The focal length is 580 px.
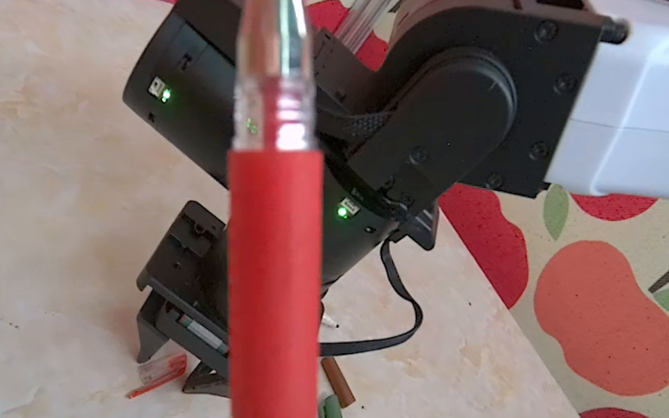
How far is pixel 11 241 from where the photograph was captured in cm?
35.6

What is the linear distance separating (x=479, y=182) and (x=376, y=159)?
0.039 metres

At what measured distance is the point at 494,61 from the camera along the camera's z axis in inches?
7.79

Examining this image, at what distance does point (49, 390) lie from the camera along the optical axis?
0.312 metres

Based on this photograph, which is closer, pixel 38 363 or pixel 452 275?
pixel 38 363

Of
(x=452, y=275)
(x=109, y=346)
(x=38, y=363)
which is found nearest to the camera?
(x=38, y=363)

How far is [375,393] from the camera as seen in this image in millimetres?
492

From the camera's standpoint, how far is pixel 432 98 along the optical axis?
0.648 ft

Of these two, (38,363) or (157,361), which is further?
(157,361)

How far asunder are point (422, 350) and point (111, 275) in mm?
317

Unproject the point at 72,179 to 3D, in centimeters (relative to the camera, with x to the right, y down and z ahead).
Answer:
(-19.9, -2.0, 42.3)

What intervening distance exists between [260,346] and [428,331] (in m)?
0.563

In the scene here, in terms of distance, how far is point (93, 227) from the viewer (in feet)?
1.336

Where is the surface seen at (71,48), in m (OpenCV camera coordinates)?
(-0.238, -0.133, 0.517)

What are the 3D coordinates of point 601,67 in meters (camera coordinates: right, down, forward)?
(0.081, -0.040, 0.197)

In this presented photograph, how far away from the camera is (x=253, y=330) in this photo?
6.4 centimetres

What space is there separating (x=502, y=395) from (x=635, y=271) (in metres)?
0.241

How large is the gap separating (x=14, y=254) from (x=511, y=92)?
309 millimetres

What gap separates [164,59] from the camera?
0.224 meters

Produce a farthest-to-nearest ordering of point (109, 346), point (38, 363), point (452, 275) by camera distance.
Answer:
point (452, 275) → point (109, 346) → point (38, 363)

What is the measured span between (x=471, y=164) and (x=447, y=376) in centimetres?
41.4

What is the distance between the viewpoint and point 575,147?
0.208 metres
